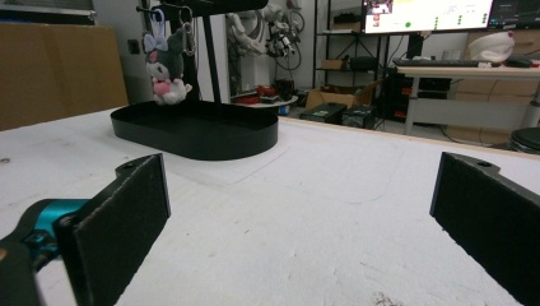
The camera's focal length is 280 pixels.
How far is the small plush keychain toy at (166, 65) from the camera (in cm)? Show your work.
True size ≈ 11.7 cm
Edge pixels: (162, 33), (172, 104)
Size in pixels = √((172 − 162)² + (104 − 33)²) = 72 px
Depth = focal length × true size ÷ size in pixels = 280 × 11.7 ÷ 72 = 45.5 cm
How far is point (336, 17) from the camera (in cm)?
291.5
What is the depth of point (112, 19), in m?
2.111
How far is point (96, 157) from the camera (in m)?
0.354
